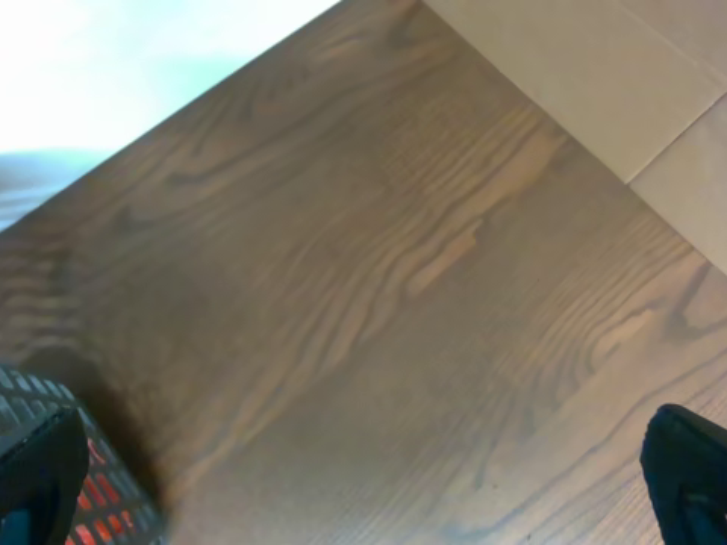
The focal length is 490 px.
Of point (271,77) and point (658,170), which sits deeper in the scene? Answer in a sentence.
For point (271,77) versus point (658,170), the deeper object is point (271,77).
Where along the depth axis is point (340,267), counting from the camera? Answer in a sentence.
The depth of point (340,267) is 0.530m.
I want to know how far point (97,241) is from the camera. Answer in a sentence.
The estimated depth of point (97,241) from the camera is 0.546m.
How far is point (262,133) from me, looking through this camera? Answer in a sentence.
From the lens, point (262,133) is about 0.577m away.
